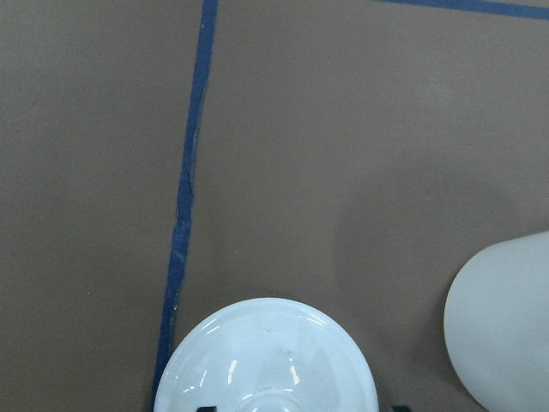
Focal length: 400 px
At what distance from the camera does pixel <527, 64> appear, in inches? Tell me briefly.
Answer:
Relative to the camera, pixel <527, 64> sits at a depth of 10.3 in.
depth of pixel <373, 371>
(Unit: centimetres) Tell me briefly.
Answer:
Pixel <373, 371> lies at roughly 21.5 cm from the camera.
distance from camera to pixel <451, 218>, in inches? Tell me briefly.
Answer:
From where the picture was taken, pixel <451, 218> is about 9.3 in away.
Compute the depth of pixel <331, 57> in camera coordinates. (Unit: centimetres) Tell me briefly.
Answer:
The distance between the lens and pixel <331, 57> is 25.4 cm.
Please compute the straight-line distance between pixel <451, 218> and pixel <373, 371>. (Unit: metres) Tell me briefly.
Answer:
The Euclidean distance from pixel <451, 218> to pixel <373, 371> measures 0.099 m.
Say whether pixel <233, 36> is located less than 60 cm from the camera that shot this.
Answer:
Yep
